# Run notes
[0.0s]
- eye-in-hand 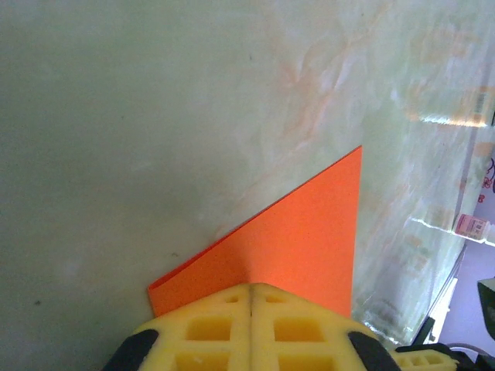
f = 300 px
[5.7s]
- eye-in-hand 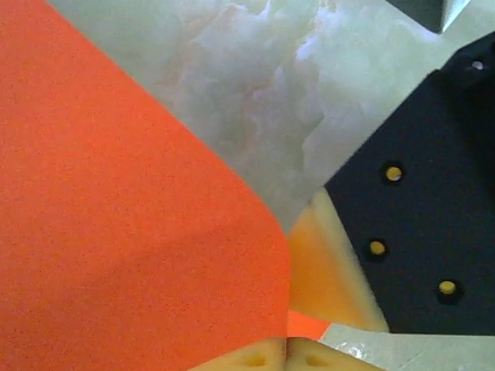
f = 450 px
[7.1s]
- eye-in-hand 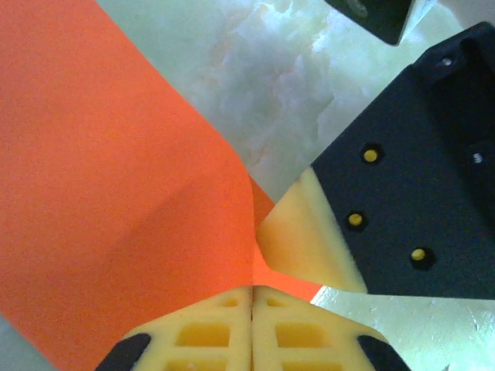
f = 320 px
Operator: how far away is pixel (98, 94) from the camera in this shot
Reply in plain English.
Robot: In this image, the depth of pixel (98, 94) is roughly 13 cm.
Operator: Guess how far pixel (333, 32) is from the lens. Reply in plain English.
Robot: Pixel (333, 32) appears at a camera distance of 18 cm.
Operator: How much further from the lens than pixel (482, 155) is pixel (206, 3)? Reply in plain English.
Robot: The offset in depth of pixel (206, 3) relative to pixel (482, 155) is 8 cm.
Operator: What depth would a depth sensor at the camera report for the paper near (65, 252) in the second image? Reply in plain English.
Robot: From where the picture was taken, the paper near (65, 252) in the second image is about 14 cm away.
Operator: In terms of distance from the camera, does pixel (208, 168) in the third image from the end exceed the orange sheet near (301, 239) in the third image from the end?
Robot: nope
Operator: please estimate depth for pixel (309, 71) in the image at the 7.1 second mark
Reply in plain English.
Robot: The distance between the lens and pixel (309, 71) in the image at the 7.1 second mark is 17 cm.
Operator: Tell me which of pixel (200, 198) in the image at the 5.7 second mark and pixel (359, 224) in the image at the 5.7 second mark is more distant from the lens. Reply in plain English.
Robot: Of pixel (200, 198) in the image at the 5.7 second mark and pixel (359, 224) in the image at the 5.7 second mark, the more distant from the viewpoint is pixel (200, 198) in the image at the 5.7 second mark.
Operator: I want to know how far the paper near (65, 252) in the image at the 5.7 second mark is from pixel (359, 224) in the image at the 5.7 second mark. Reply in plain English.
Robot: A straight line from the paper near (65, 252) in the image at the 5.7 second mark to pixel (359, 224) in the image at the 5.7 second mark would be 9 cm long.
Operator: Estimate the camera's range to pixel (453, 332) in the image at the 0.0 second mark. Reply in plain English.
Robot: The camera depth at pixel (453, 332) in the image at the 0.0 second mark is 68 cm.
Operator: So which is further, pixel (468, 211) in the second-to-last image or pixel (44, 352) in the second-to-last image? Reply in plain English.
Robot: Depth comparison of pixel (468, 211) in the second-to-last image and pixel (44, 352) in the second-to-last image: the farther is pixel (44, 352) in the second-to-last image.
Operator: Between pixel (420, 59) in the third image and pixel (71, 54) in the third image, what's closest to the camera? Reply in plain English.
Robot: Comparing how far pixel (420, 59) in the third image and pixel (71, 54) in the third image are from the camera, the nearer is pixel (420, 59) in the third image.
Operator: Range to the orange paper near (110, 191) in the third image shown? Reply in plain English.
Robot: Seen from the camera, the orange paper near (110, 191) in the third image shown lies at a depth of 12 cm.
